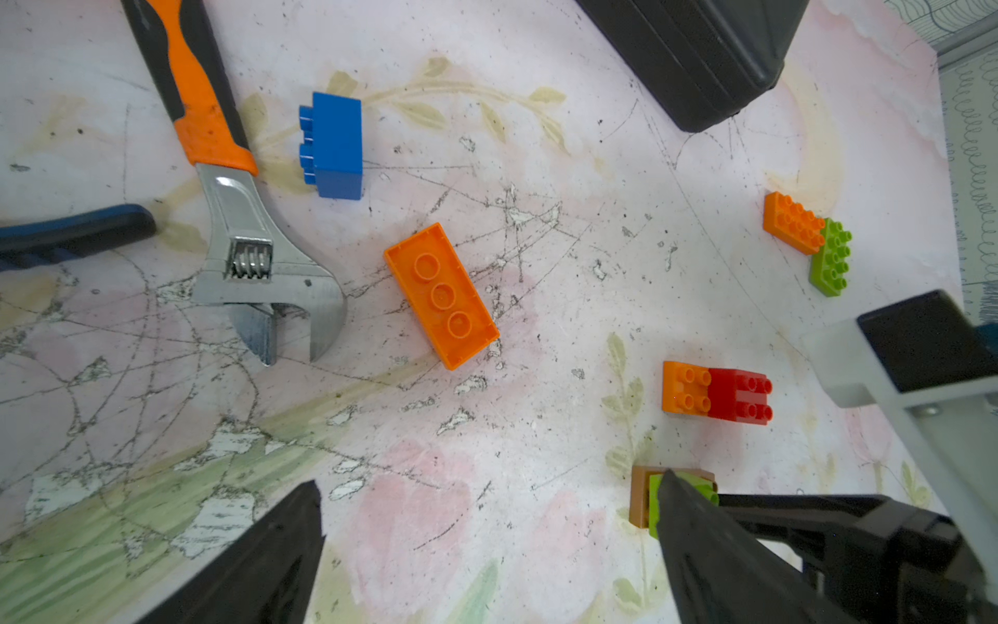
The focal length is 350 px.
Input: Suppose the planner flips the frame vertically. Which side, left or right, holds the blue brick seen at <330, 157>?
Output: left
Input: In photo terms, if a rope tied to the blue brick seen at <330, 157> is pulled leftwards, does the blue brick seen at <330, 157> move toward the centre or away from the centre?
Output: away from the centre
Input: Ranking the objects by how close they appear to the image's bottom edge, closest first, does the blue brick seen at <330, 157> rank above the orange brick seen at <424, 263>?
Output: no
